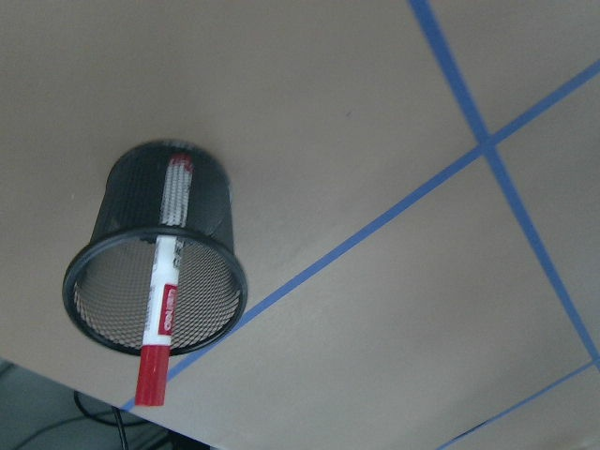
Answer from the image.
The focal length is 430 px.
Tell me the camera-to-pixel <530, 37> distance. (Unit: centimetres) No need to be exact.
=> Approximately 30 cm.
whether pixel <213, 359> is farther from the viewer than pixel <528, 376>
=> No.
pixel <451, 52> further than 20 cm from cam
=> Yes.
